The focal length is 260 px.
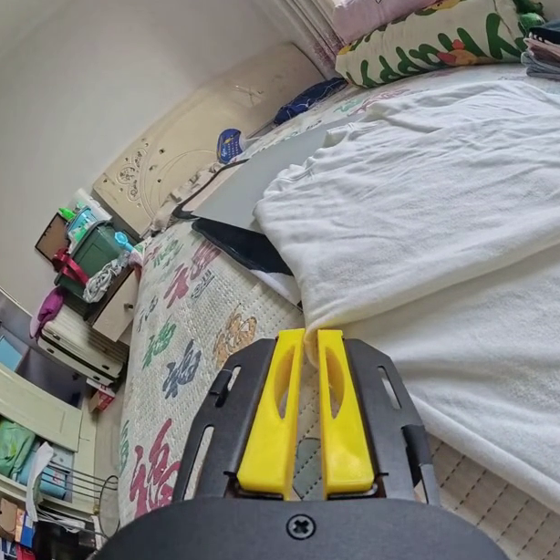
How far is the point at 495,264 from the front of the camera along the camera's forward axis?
0.457 feet

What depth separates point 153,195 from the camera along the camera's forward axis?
6.604 ft

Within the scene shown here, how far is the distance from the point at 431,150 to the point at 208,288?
412mm

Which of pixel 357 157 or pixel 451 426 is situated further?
pixel 357 157

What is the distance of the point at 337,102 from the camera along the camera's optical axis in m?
1.239

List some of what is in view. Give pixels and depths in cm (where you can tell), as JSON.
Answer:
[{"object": "grey flat board", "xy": [250, 190]}, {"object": "white shirt", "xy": [460, 190], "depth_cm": 20.6}]

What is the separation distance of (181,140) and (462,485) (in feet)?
8.294

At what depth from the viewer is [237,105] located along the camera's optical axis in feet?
6.832

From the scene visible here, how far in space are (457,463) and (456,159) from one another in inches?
12.12

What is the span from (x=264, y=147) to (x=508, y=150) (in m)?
1.455

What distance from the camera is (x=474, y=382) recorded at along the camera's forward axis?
10.7cm

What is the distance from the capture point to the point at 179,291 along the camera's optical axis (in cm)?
61.7

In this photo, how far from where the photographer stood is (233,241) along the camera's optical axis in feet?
1.676

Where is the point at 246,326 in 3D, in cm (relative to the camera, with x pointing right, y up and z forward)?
(-4.0, -5.5, 29.8)

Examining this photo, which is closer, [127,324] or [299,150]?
[299,150]

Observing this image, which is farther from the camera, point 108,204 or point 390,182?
point 108,204

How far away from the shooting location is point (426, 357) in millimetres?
133

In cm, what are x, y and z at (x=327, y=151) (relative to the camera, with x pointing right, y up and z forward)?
(9.0, 26.4, 48.9)
